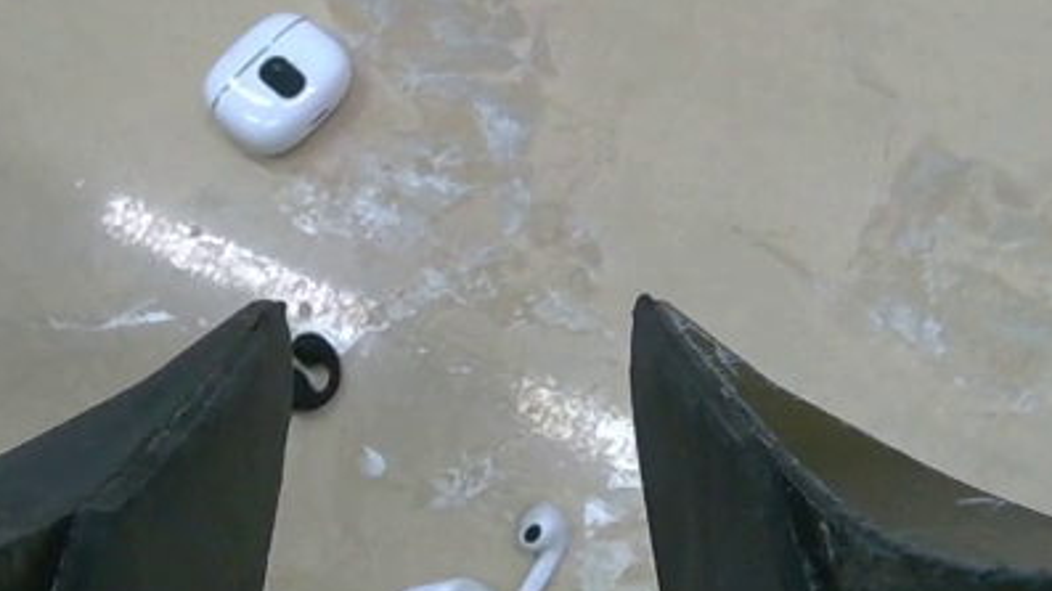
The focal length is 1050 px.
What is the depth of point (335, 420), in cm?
36.1
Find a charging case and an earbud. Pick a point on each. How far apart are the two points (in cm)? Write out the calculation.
Charging case: at (276, 83), depth: about 38.3 cm
Earbud: at (541, 534), depth: about 33.2 cm
Offset across the image: about 17.6 cm
Depth offset = 38.3 - 33.2 = 5.1 cm
Straight-line distance = sqrt(offset across the image^2 + depth offset^2) = sqrt(17.6^2 + 5.1^2) = 18.3 cm
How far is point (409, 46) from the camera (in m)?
0.413
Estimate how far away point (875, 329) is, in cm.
36.1
